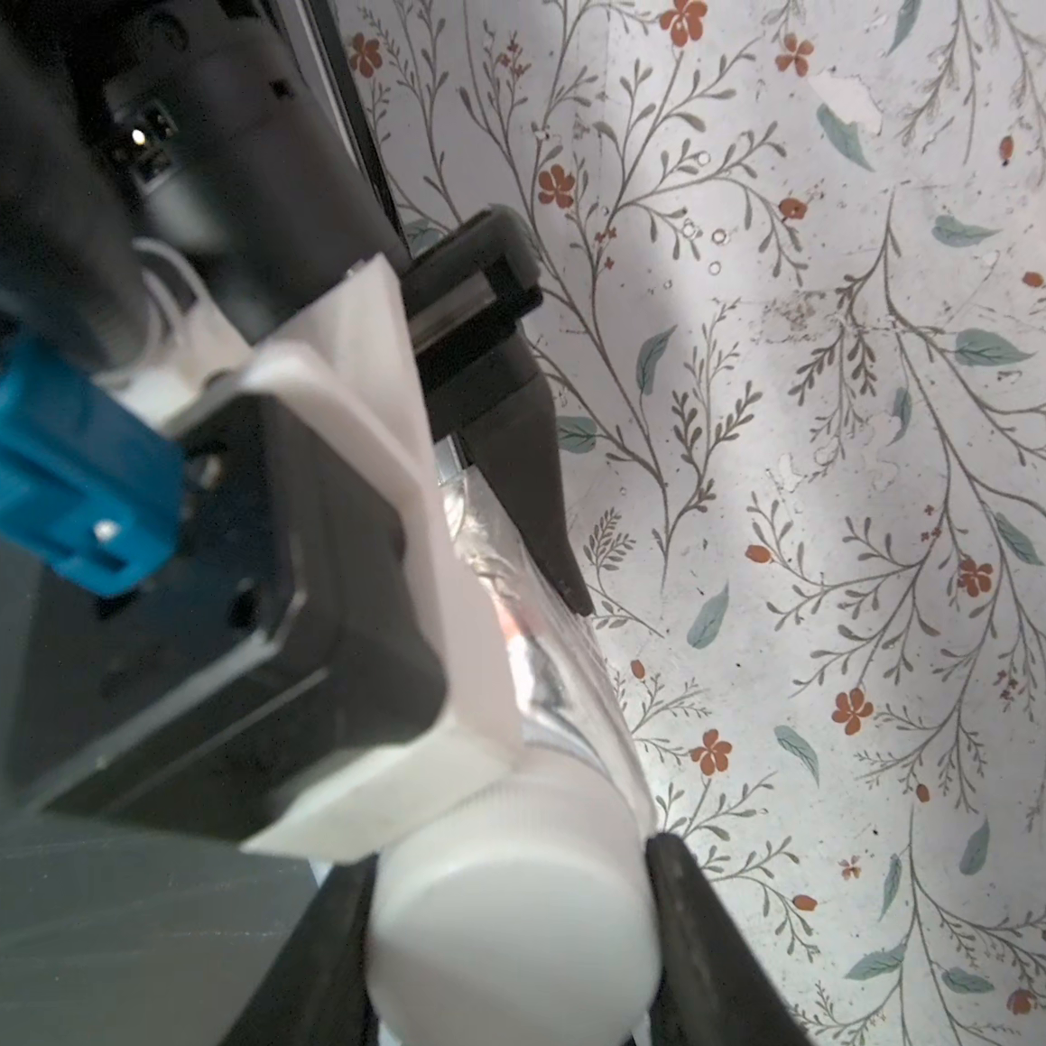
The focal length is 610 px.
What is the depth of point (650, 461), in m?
0.261
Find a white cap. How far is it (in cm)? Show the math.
Location: (512, 949)
Edge pixels: (391, 1028), (643, 847)
Size in the image = √((643 - 391)² + (1028 - 847)²) = 310 px
True size ≈ 3.8 cm
Distance from the camera = focal length × true size / size in the image = 610 × 3.8 / 310 = 7.5 cm
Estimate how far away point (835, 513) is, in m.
0.259
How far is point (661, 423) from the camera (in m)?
0.259
